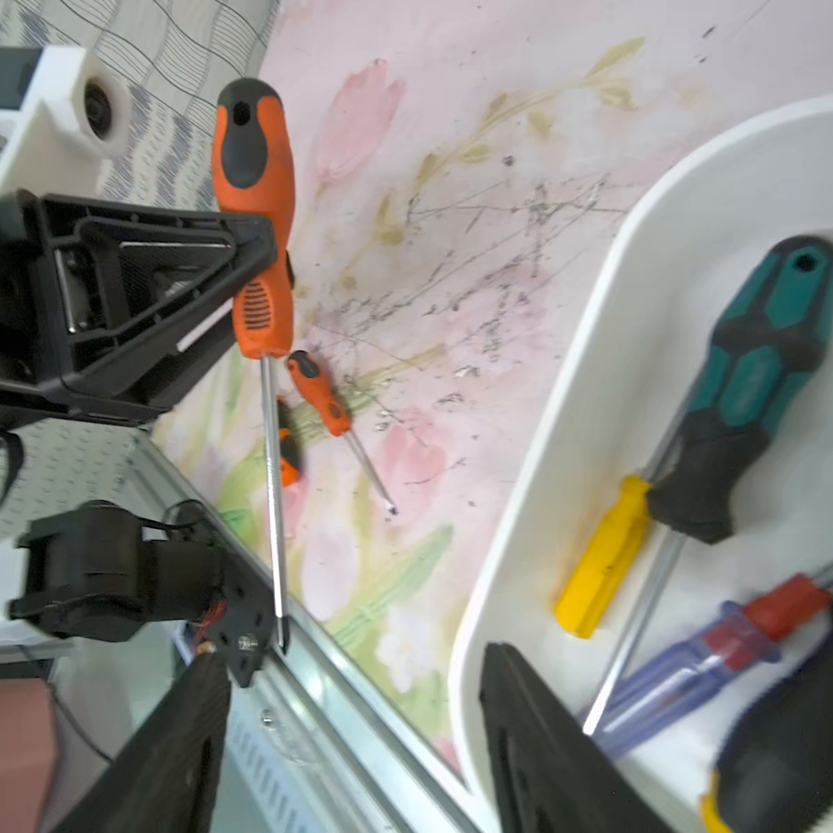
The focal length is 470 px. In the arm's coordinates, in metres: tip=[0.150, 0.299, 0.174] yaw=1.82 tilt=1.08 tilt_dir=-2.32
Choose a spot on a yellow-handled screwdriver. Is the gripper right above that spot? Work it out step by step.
Yellow-handled screwdriver: at (602, 555)
Spot straight below the gripper: (620, 637)
Gap right in the image ≈ 0.004 m
Gap up in the image ≈ 0.030 m
Image right, in the arm's axes = (cos(yaw), sin(yaw)) = (cos(1.82), sin(1.82)) = (-0.247, 0.969)
Image up, in the arm's axes = (-sin(yaw), cos(yaw)) = (-0.969, -0.247)
Move = gap right × image right + gap up × image up = 0.004 × (-0.247, 0.969) + 0.030 × (-0.969, -0.247) = (-0.030, -0.004) m
Target = tip + move = (0.150, 0.299) + (-0.030, -0.004) = (0.120, 0.295) m
Distance to move = √((-0.030)² + (-0.004)²) = 0.030 m
Lined up (within 0.02 m)? 0.030 ≥ 0.02, so no
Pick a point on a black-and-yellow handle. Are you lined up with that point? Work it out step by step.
Black-and-yellow handle: at (814, 721)
Spot straight below the gripper: (620, 637)
Gap right in the image ≈ 0.058 m
Gap up in the image ≈ -0.019 m
Image right, in the arm's axes = (cos(yaw), sin(yaw)) = (cos(1.82), sin(1.82)) = (-0.247, 0.969)
Image up, in the arm's axes = (-sin(yaw), cos(yaw)) = (-0.969, -0.247)
Move = gap right × image right + gap up × image up = 0.058 × (-0.247, 0.969) + (-0.019) × (-0.969, -0.247) = (0.004, 0.061) m
Target = tip + move = (0.150, 0.299) + (0.004, 0.061) = (0.154, 0.360) m
Distance to move = √(0.004² + 0.061²) = 0.061 m
Lined up (within 0.02 m)? 0.061 ≥ 0.02, so no
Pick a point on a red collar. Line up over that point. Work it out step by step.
Red collar: at (787, 609)
Spot straight below the gripper: (620, 637)
Gap right in the image ≈ 0.059 m
Gap up in the image ≈ 0.011 m
Image right, in the arm's axes = (cos(yaw), sin(yaw)) = (cos(1.82), sin(1.82)) = (-0.247, 0.969)
Image up, in the arm's axes = (-sin(yaw), cos(yaw)) = (-0.969, -0.247)
Move = gap right × image right + gap up × image up = 0.059 × (-0.247, 0.969) + 0.011 × (-0.969, -0.247) = (-0.025, 0.054) m
Target = tip + move = (0.150, 0.299) + (-0.025, 0.054) = (0.125, 0.353) m
Distance to move = √((-0.025)² + 0.054²) = 0.060 m
Lined up already (within 0.02 m)? 0.060 ≥ 0.02, so no
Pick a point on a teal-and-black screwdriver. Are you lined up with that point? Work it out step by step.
Teal-and-black screwdriver: at (756, 375)
Spot straight below the gripper: (620, 637)
Gap right in the image ≈ 0.070 m
Gap up in the image ≈ 0.081 m
Image right, in the arm's axes = (cos(yaw), sin(yaw)) = (cos(1.82), sin(1.82)) = (-0.247, 0.969)
Image up, in the arm's axes = (-sin(yaw), cos(yaw)) = (-0.969, -0.247)
Move = gap right × image right + gap up × image up = 0.070 × (-0.247, 0.969) + 0.081 × (-0.969, -0.247) = (-0.096, 0.048) m
Target = tip + move = (0.150, 0.299) + (-0.096, 0.048) = (0.054, 0.347) m
Distance to move = √((-0.096)² + 0.048²) = 0.107 m
Lined up (within 0.02 m)? 0.107 ≥ 0.02, so no
